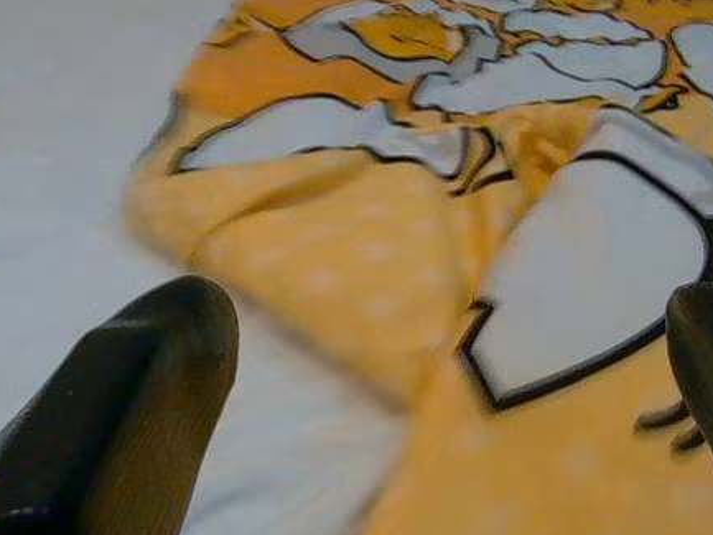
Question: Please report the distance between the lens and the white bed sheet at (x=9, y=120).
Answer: 424 millimetres.

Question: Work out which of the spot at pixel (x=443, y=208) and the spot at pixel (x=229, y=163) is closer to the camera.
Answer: The spot at pixel (x=443, y=208).

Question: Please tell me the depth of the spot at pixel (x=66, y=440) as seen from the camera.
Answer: 64 millimetres.

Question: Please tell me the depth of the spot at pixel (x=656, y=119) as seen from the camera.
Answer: 438 millimetres.

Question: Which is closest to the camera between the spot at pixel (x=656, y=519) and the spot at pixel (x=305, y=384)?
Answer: The spot at pixel (x=656, y=519).

